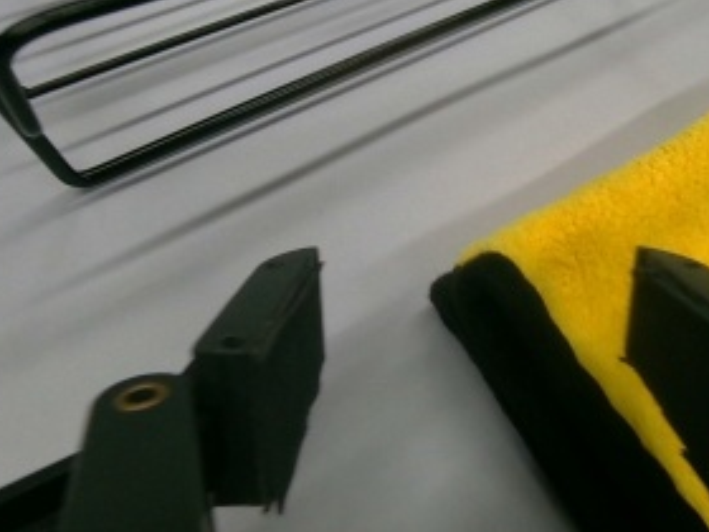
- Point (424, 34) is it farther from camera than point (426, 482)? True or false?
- true
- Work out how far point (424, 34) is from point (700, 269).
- 12.4 centimeters
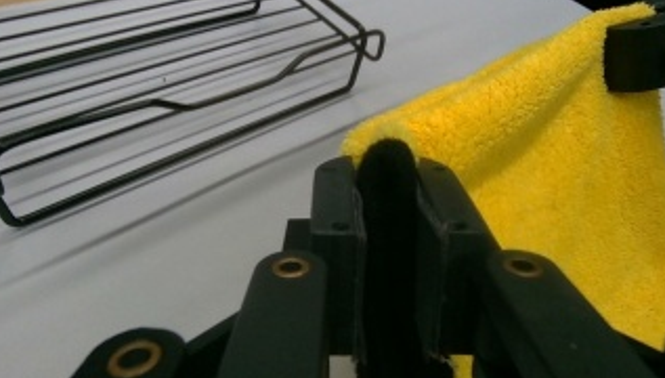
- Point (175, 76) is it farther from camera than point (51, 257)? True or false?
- true
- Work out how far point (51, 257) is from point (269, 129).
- 12.4 centimeters
